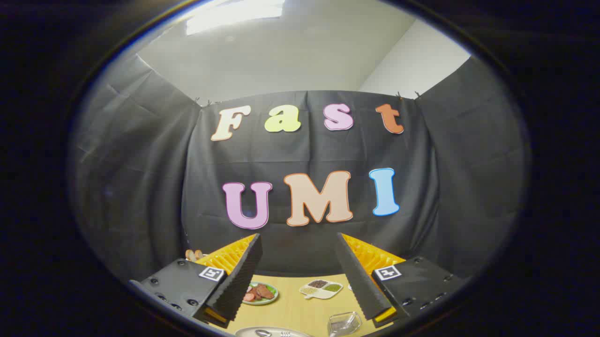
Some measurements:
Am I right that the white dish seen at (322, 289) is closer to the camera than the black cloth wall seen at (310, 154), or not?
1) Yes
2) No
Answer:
1
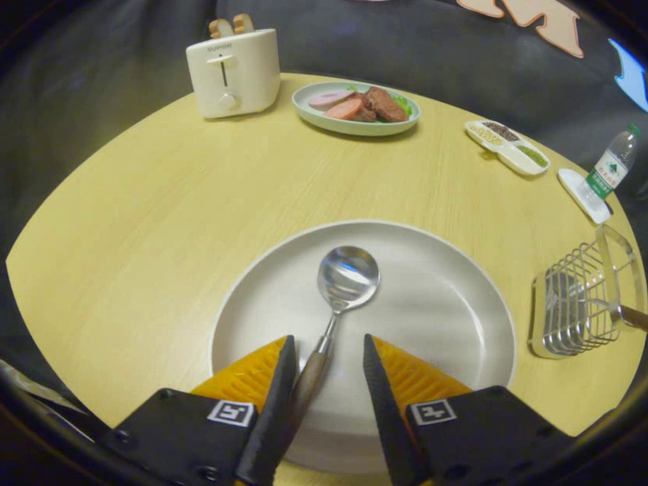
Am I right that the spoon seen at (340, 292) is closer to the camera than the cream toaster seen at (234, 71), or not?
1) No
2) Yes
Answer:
2
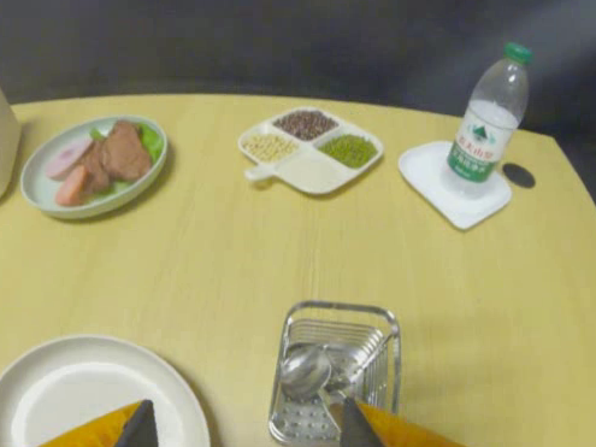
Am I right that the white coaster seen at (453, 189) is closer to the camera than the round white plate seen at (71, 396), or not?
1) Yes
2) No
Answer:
2
